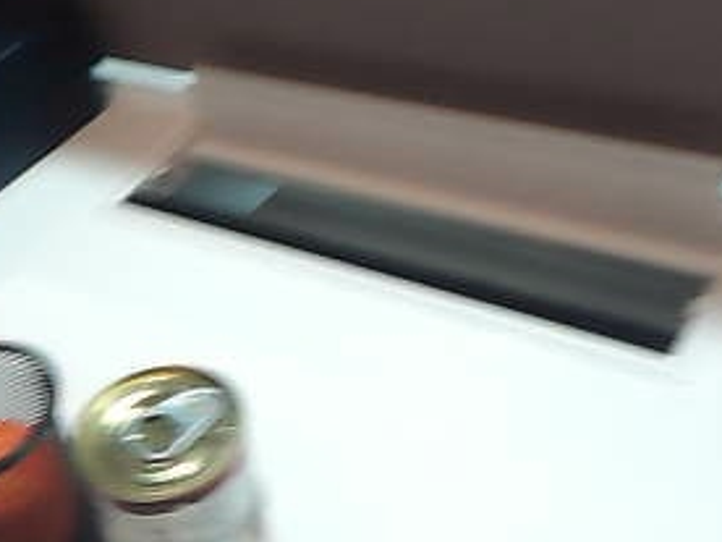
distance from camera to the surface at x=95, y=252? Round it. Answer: The surface at x=95, y=252 lies at roughly 76 centimetres from the camera.
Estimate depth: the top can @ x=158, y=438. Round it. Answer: The camera sees the top can @ x=158, y=438 at a depth of 37 centimetres.
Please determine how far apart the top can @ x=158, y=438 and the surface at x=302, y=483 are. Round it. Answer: The top can @ x=158, y=438 and the surface at x=302, y=483 sit about 22 centimetres from each other.
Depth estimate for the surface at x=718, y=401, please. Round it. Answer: The distance between the lens and the surface at x=718, y=401 is 59 centimetres.
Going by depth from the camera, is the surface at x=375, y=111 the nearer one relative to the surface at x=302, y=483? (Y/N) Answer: N
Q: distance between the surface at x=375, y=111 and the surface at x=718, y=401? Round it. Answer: distance from the surface at x=375, y=111 to the surface at x=718, y=401 is roughly 27 centimetres
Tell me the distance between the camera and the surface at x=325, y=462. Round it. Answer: The camera sees the surface at x=325, y=462 at a depth of 59 centimetres.
